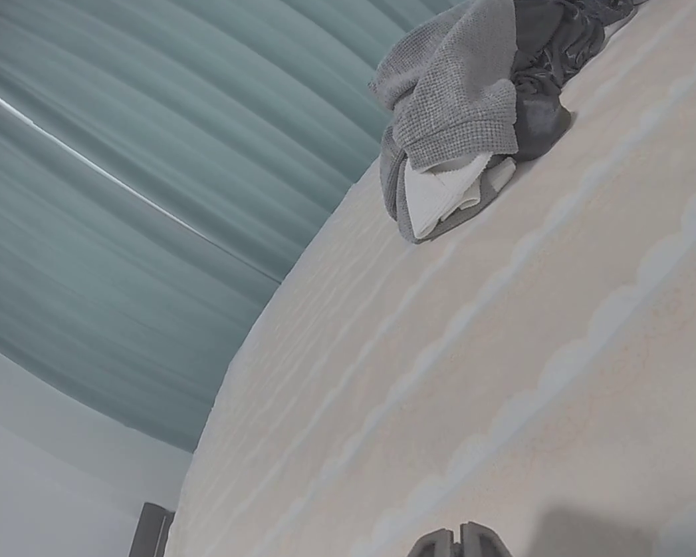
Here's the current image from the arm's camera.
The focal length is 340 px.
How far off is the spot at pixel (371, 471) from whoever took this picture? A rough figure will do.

Roughly 18 cm.

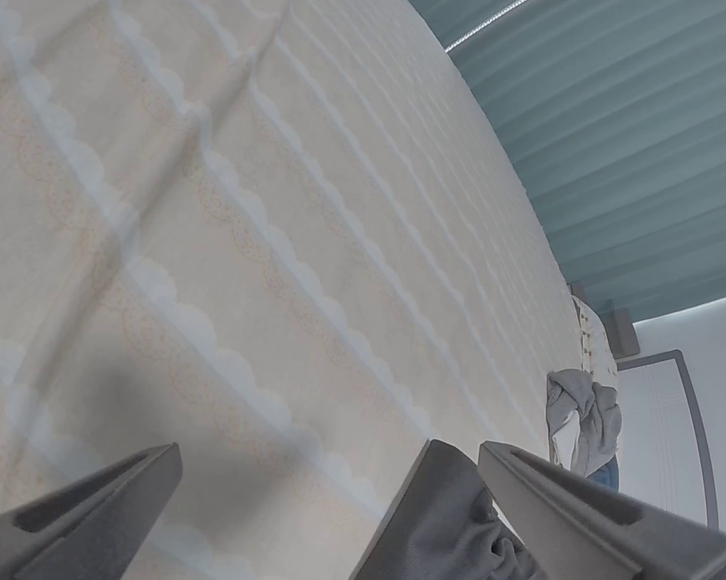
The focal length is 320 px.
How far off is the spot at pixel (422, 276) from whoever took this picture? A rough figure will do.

Roughly 32 cm.

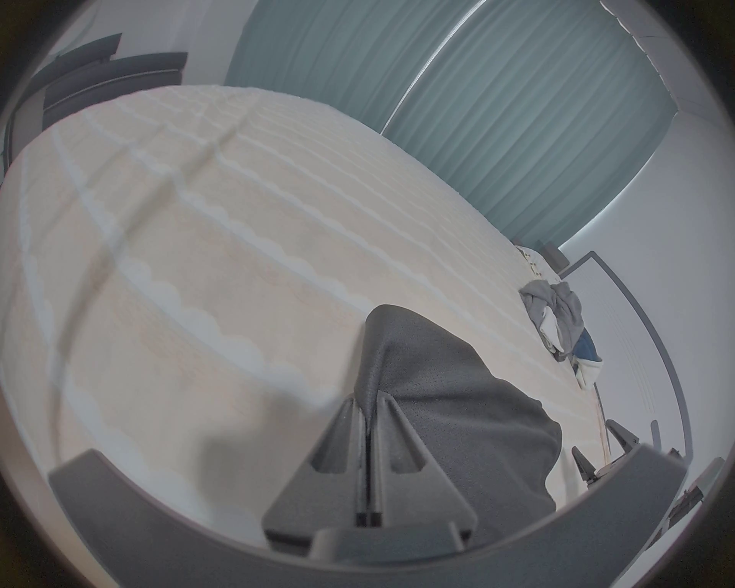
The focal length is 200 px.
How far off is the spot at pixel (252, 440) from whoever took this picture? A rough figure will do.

Roughly 7 cm.

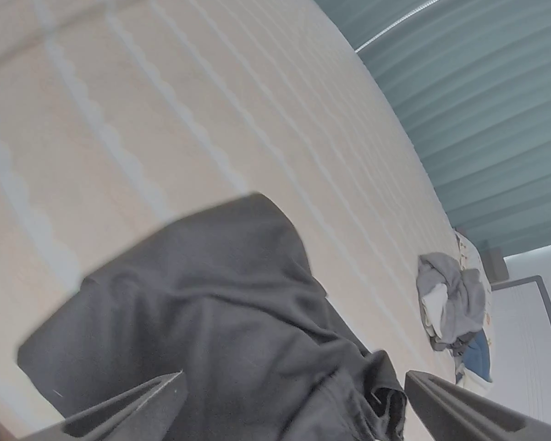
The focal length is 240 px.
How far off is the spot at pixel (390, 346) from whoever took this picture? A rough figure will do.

Roughly 30 cm.

